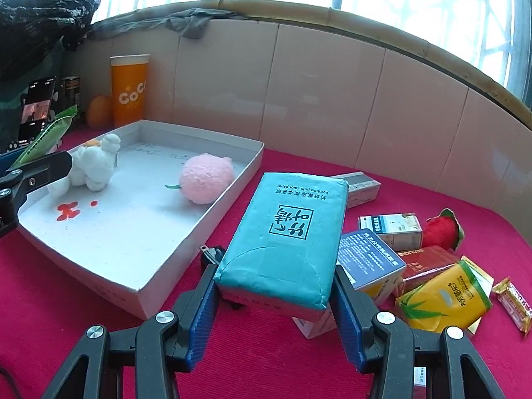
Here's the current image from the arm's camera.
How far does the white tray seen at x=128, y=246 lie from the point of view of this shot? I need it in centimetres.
~19.7 centimetres
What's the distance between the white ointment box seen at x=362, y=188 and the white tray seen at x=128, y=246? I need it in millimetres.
~287 millimetres
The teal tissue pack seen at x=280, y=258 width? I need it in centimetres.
~4.8 centimetres
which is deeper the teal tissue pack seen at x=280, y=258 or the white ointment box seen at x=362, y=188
the white ointment box
